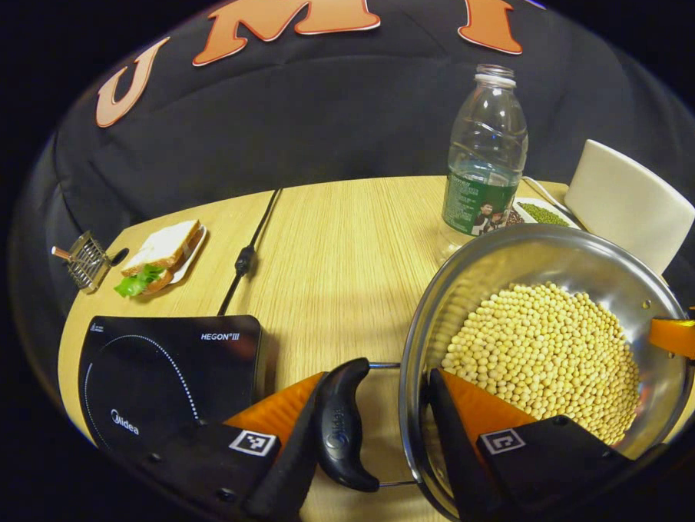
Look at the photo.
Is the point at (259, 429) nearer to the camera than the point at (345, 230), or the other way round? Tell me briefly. That would be the point at (259, 429).
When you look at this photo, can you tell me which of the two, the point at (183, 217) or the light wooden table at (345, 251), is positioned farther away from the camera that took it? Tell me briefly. The farther one is the point at (183, 217).
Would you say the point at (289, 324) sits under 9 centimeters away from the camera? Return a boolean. False
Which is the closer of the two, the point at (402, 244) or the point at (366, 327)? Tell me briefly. That's the point at (366, 327).
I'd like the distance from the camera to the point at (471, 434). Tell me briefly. Around 5.8 centimeters.
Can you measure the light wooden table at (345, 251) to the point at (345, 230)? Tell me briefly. I'd say 4.4 centimeters.
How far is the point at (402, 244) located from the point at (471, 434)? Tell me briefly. About 23.7 centimeters.
